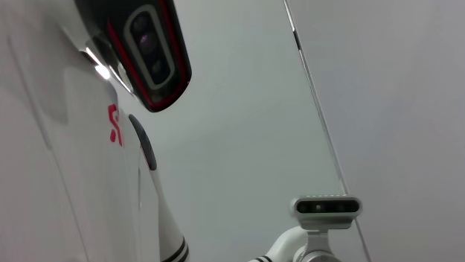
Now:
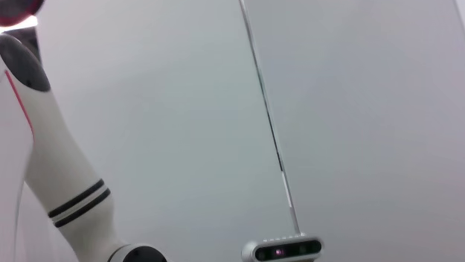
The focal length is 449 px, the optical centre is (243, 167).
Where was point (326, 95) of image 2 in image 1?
[393, 141]
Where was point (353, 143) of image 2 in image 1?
[425, 186]
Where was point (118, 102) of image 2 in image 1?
[191, 157]
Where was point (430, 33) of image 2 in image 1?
out of view
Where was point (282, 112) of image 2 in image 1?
[349, 159]
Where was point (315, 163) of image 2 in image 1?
[387, 208]
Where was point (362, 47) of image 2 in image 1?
[426, 93]
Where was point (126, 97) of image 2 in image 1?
[198, 152]
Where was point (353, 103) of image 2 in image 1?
[420, 148]
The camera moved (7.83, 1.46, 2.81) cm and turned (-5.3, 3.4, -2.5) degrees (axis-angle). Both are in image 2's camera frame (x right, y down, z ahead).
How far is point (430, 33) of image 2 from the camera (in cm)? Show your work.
In image 1: out of view, so can't triangulate
Depth ≈ 78.6 cm
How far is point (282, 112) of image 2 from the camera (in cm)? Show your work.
In image 1: (349, 159)
Lens distortion: small
Corrected for the turn = (349, 159) rotated by (5.3, -3.4, 2.5) degrees = (323, 122)
Parallax in x = 323 - 282 = 41 px
Pixels from centre = 323 - 243 = 80 px
Depth = (focal length * move right - pixels from centre * move ahead) / parallax = (449 * 7.83 - 80 * 2.81) / 41 = (3515.67 - 224.8) / 41 = 3290.87 / 41 = 80.3 cm
